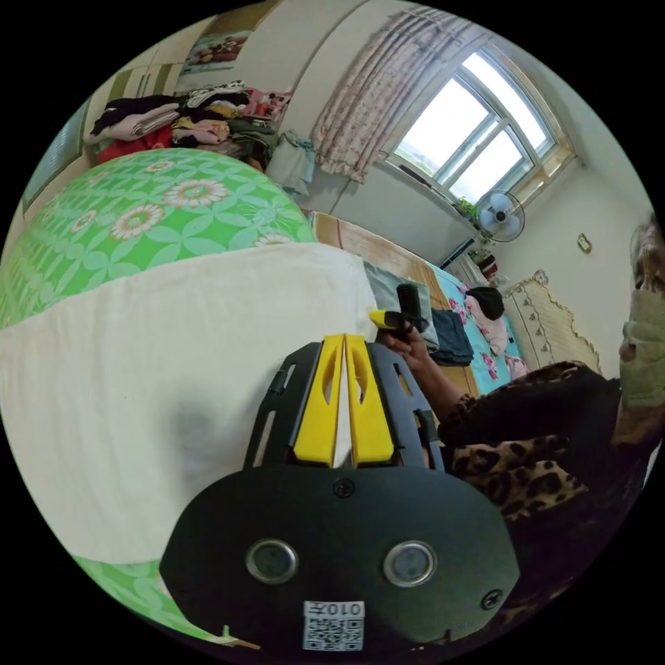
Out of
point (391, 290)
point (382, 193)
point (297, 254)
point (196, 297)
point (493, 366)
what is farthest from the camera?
point (382, 193)

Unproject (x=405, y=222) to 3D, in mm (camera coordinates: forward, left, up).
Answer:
(1964, -835, 1380)

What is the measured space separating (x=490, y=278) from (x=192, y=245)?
333.2 cm

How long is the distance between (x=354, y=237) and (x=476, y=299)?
110.2cm

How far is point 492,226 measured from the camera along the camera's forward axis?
57.90 inches

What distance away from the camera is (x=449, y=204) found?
5.659ft

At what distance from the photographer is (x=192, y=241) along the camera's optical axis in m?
0.206

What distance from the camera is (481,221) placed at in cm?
153.6

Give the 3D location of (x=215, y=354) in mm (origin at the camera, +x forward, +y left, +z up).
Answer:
(163, 113, -14)

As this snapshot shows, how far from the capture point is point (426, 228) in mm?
2023

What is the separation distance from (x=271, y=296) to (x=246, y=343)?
0.213ft

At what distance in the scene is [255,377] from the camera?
174 millimetres

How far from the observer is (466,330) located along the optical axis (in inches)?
45.37

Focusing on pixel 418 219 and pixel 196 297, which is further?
pixel 418 219

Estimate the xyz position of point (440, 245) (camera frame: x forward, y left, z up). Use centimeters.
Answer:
(223.2, -144.0, 126.8)

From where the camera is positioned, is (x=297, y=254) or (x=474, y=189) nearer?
(x=297, y=254)

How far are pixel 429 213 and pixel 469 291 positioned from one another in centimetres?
121.1

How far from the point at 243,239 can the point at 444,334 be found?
2.982 ft

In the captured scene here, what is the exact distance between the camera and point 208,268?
190 mm

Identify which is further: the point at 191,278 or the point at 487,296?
the point at 487,296

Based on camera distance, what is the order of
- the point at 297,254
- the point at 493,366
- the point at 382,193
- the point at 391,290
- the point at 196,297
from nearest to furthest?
the point at 196,297, the point at 297,254, the point at 391,290, the point at 493,366, the point at 382,193

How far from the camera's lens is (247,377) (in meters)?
0.170

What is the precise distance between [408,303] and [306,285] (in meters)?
0.235
